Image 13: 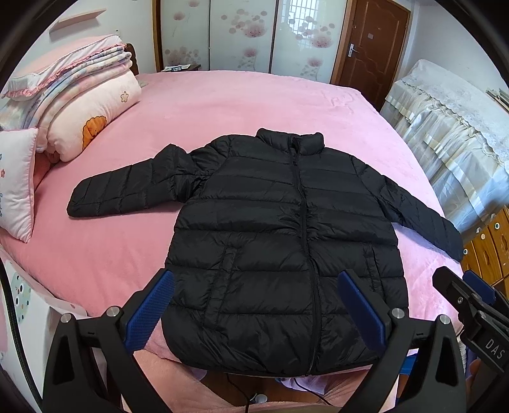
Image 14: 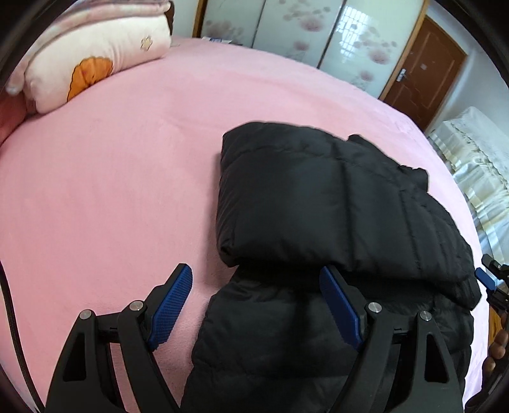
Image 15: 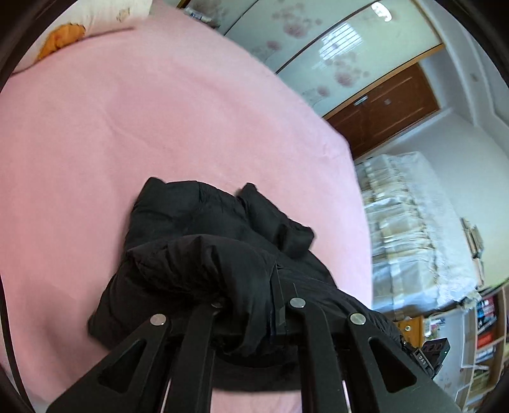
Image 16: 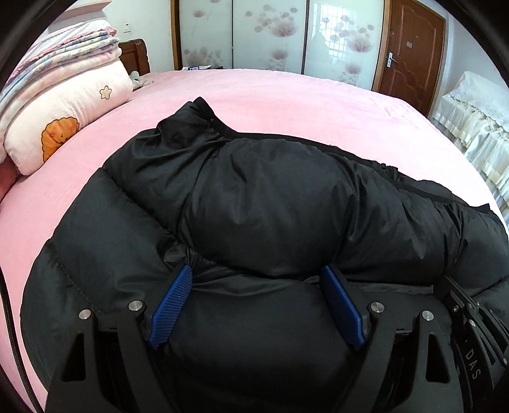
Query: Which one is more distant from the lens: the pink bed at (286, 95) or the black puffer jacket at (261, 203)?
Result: pink bed
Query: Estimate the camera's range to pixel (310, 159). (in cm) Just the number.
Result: 12
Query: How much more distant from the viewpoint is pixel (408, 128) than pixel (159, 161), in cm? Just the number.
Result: 35
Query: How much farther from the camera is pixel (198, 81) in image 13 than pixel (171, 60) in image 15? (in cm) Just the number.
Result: 59
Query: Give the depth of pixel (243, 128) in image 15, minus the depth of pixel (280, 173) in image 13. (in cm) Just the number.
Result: 8
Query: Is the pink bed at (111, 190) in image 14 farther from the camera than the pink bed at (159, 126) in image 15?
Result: No.
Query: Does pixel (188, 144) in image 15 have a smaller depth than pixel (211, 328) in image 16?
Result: No.
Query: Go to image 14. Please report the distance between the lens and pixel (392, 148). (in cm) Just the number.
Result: 46
